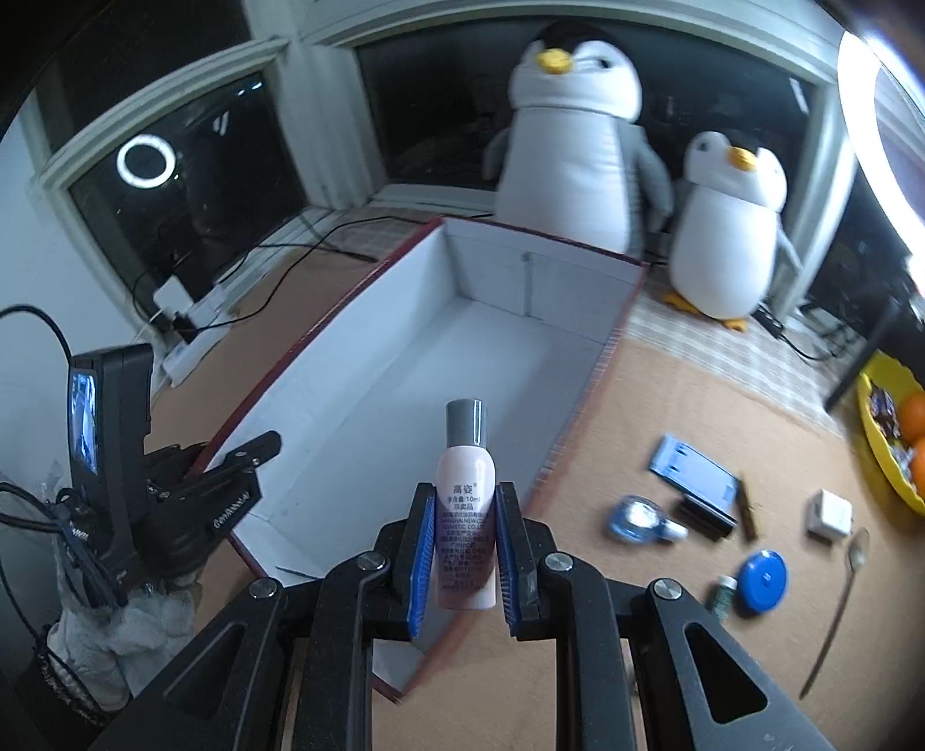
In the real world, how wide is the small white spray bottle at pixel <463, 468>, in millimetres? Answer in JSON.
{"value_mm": 17}

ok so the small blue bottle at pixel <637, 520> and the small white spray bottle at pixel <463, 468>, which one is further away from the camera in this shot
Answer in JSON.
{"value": "small blue bottle"}

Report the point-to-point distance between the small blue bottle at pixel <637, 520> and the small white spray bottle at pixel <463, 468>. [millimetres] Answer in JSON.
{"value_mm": 167}

